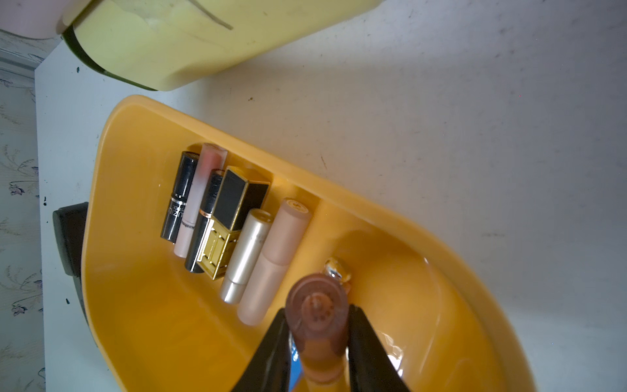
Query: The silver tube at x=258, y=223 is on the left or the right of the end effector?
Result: left
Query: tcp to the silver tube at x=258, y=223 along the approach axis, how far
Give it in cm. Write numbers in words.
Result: six centimetres
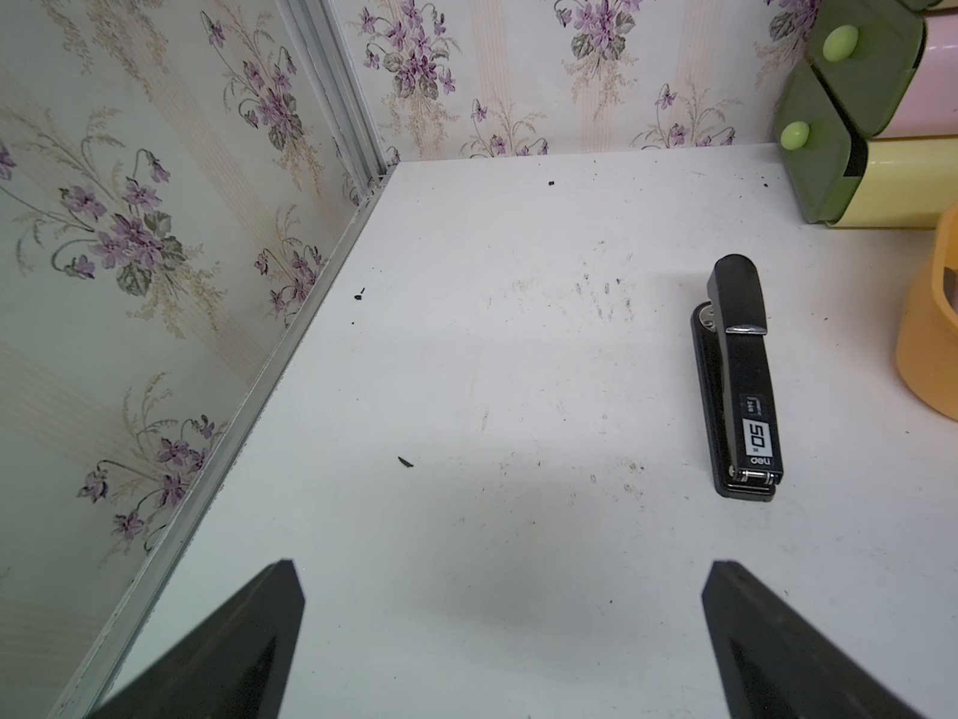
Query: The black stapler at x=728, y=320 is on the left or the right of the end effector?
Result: right
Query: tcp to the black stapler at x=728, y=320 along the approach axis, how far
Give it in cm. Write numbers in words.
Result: eighteen centimetres
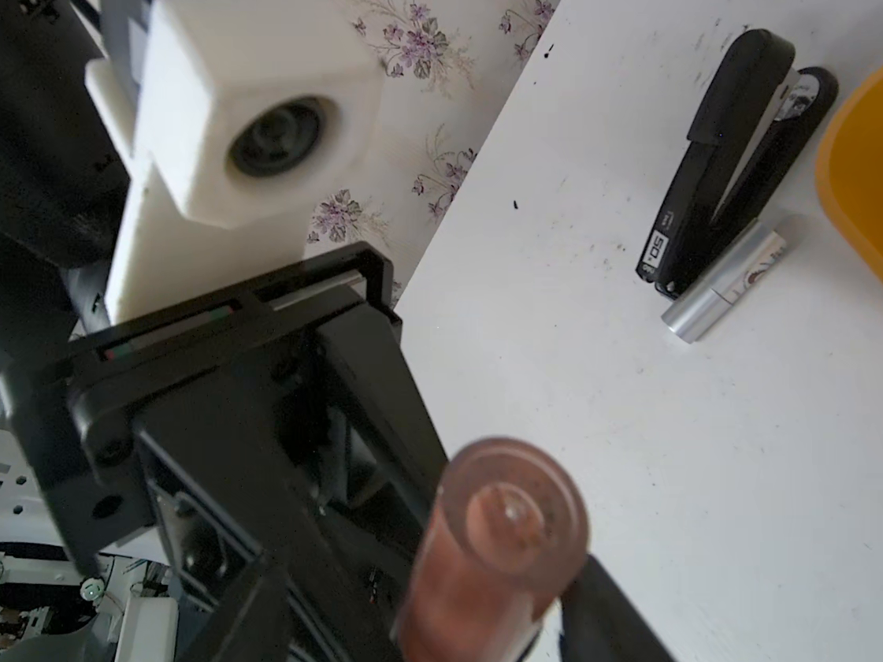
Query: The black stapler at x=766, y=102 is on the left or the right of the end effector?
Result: right
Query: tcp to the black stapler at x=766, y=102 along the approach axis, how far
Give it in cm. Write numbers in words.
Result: twenty-five centimetres
